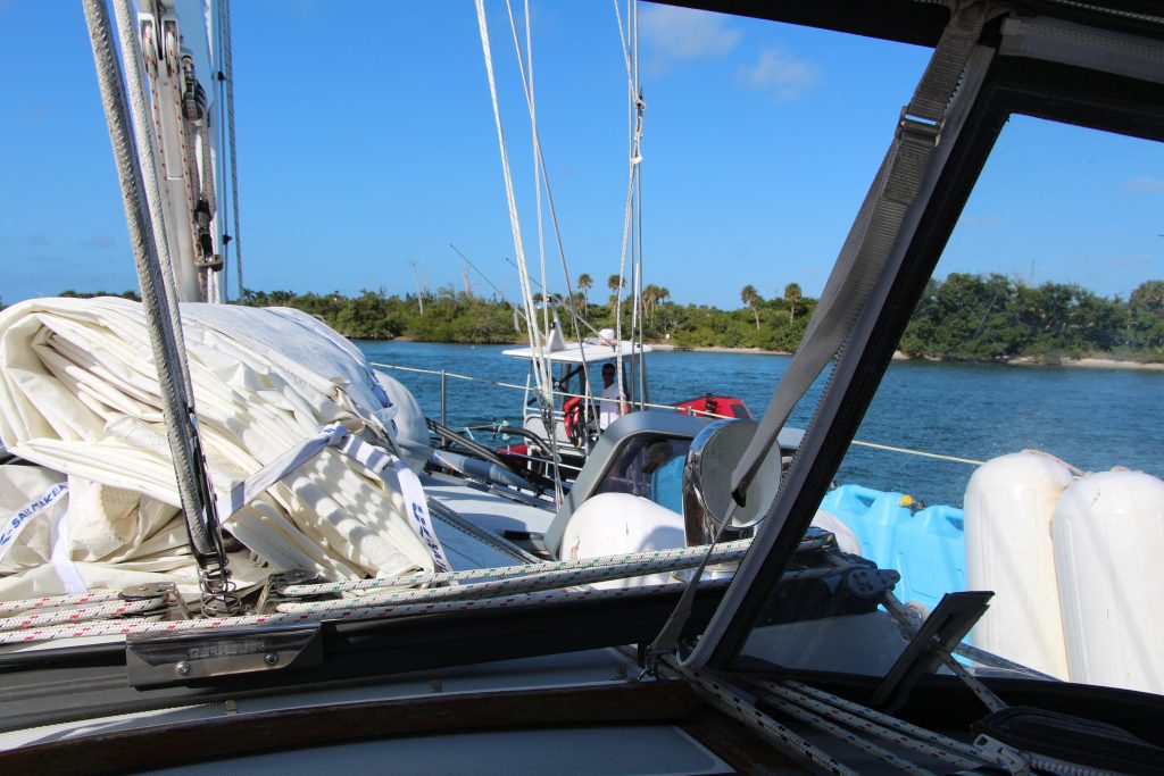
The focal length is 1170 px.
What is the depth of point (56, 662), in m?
2.94
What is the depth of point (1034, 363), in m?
2.56
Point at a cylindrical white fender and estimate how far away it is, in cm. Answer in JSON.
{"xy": [1017, 558], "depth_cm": 302.3}
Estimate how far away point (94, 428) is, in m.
3.63
